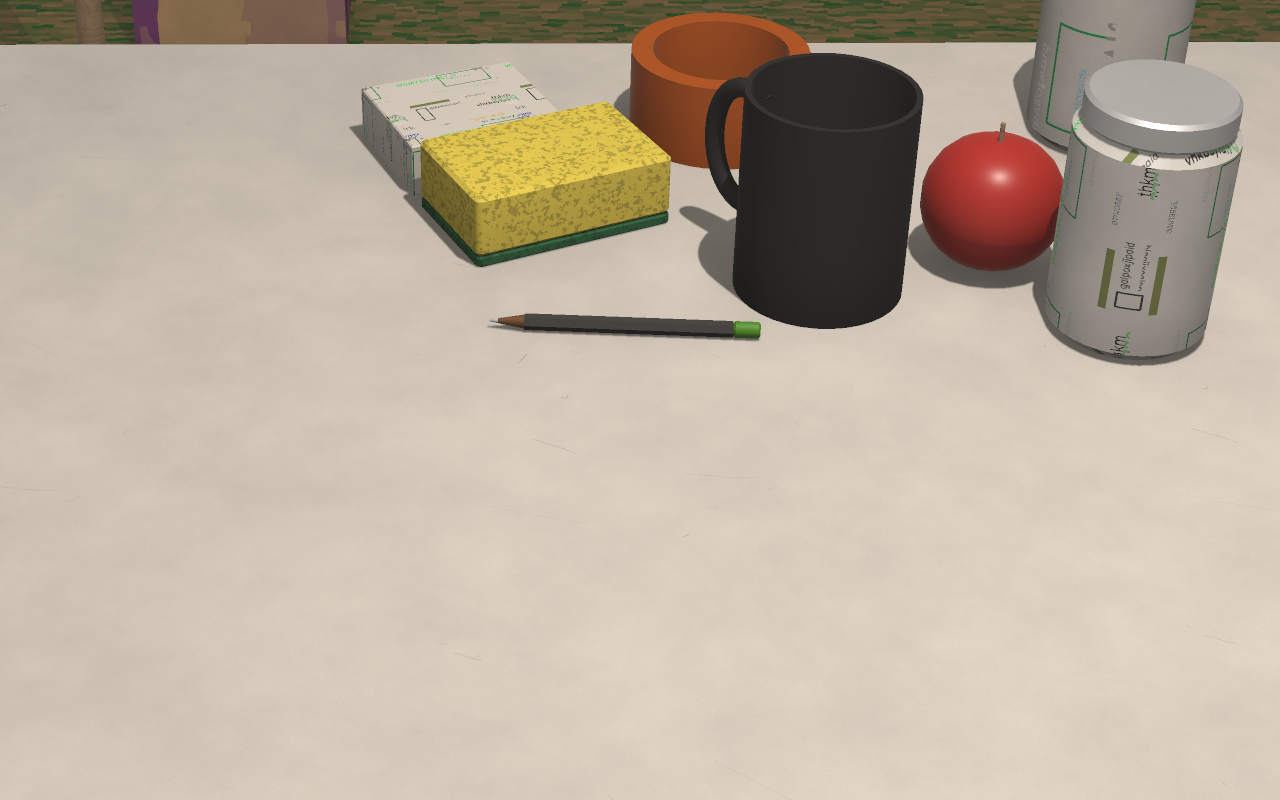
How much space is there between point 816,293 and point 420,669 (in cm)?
31.0

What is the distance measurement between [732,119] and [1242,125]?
1.009ft

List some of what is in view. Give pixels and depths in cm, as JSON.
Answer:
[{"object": "mug", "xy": [819, 186], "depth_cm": 105.2}, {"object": "jar", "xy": [1144, 208], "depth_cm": 102.9}]

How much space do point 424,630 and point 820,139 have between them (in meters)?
0.306

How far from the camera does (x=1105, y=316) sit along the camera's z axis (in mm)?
1065

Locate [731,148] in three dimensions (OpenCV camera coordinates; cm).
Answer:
(5.0, -13.7, 122.1)

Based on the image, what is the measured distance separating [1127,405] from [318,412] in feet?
1.227

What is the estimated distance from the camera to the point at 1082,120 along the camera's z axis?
104.6cm

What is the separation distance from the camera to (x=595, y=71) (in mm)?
1325

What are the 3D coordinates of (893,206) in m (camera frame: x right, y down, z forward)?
(0.121, -0.092, 1.071)

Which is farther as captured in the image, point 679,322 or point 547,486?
point 679,322

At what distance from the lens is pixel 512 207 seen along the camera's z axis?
112.2 cm

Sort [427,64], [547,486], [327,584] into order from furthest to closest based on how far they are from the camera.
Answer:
[427,64] → [547,486] → [327,584]

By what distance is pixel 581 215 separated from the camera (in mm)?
1146

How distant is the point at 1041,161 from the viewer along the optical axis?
111.4 centimetres

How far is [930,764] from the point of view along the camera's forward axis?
0.841m

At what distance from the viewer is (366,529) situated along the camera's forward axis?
95.0 centimetres

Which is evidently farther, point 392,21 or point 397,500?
point 392,21
